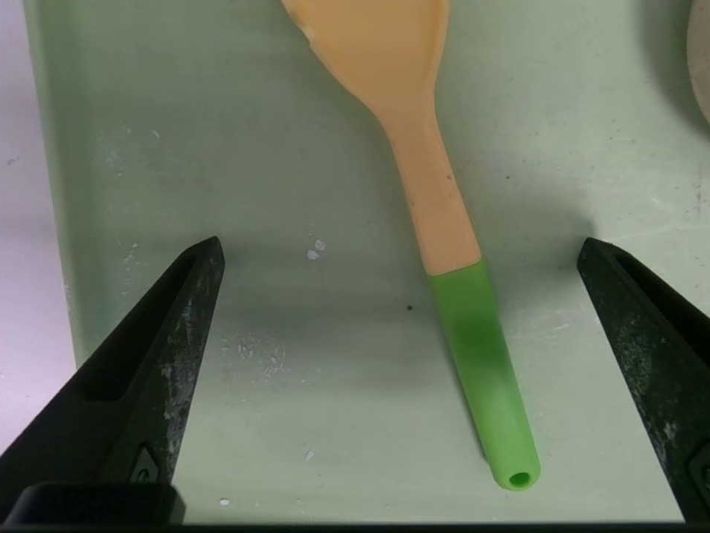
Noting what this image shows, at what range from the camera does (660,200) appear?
12.1 centimetres

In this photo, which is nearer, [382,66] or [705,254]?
[382,66]

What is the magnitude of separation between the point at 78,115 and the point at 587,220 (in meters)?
0.134

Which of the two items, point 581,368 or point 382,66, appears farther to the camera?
point 581,368

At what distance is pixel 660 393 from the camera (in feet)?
0.288

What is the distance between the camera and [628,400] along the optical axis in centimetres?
14.0

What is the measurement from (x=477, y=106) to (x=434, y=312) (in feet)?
0.180

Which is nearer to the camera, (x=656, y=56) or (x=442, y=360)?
(x=656, y=56)

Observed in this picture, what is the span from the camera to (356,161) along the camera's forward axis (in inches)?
4.75

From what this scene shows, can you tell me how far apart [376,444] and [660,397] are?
8.4 centimetres

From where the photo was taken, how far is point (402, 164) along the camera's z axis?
111mm

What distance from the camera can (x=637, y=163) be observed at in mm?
118

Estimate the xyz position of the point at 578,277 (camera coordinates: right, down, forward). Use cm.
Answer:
(6.1, 0.3, 12.8)

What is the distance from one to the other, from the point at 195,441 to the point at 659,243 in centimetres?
14.7

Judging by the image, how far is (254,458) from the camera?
151 mm

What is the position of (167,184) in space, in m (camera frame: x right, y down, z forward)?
(-0.049, -0.021, 0.124)

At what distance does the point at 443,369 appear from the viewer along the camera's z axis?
0.139 metres
